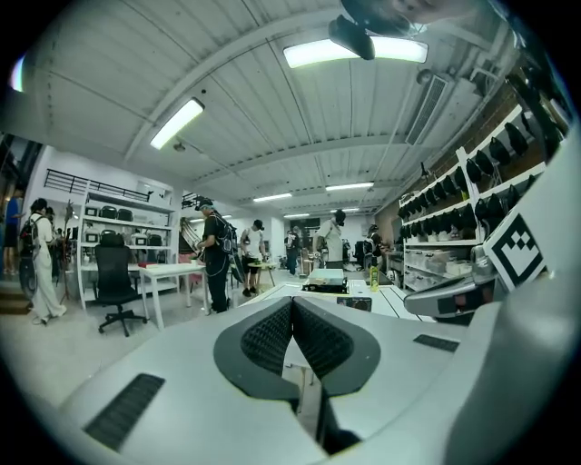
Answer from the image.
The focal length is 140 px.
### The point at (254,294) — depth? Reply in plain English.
The camera sees the point at (254,294) at a depth of 2.88 m.

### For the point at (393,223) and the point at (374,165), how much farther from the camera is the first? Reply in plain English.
Relative to the point at (374,165), the point at (393,223) is further back by 0.78 m.

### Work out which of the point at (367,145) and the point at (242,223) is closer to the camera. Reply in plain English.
Between the point at (367,145) and the point at (242,223), the one that comes first in depth is the point at (367,145).

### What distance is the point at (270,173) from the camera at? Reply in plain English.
The z-distance from the camera to the point at (270,173) is 3.58 m.

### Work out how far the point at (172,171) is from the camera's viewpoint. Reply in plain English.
The point at (172,171) appears at a camera distance of 2.82 m.

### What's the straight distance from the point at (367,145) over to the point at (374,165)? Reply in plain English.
The point at (367,145) and the point at (374,165) are 1.24 m apart.

